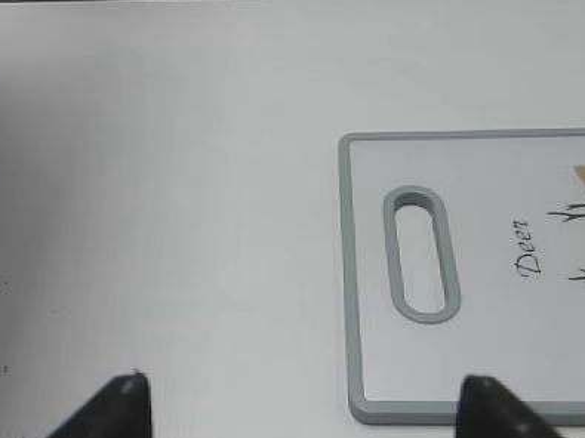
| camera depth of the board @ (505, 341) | 40.5 centimeters |
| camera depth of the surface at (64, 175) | 52.6 centimeters |
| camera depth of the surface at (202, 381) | 40.1 centimeters |
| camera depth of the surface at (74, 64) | 62.6 centimeters |
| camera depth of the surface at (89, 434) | 9.5 centimeters |
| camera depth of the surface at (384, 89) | 57.9 centimeters |
